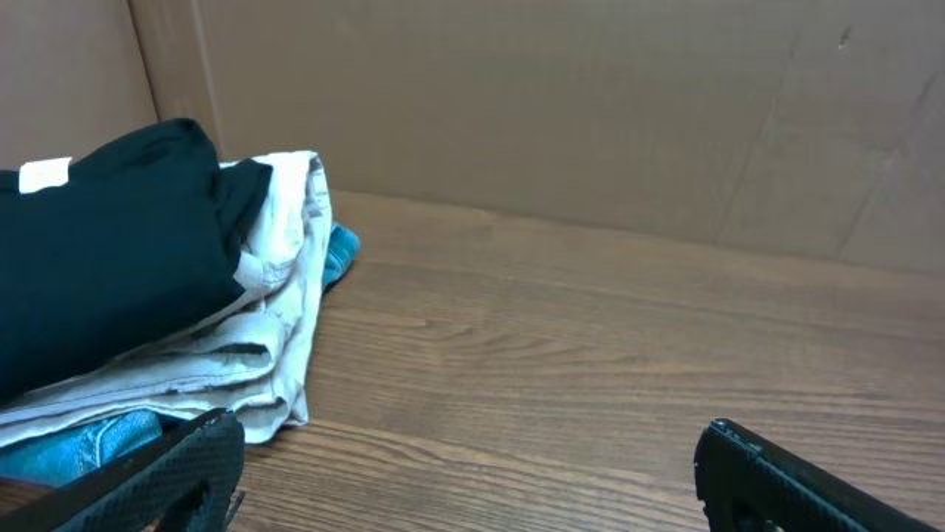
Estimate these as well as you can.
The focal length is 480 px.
Q: To spot the blue garment at (47, 460) near the beginning of an edge-to-edge sweep of the photo, should the sweep begin at the right or left edge?
A: left
Q: Suppose you stand behind the camera facing the same way. Which shoulder, left or right, is the white label at (45, 175) farther from?
A: right
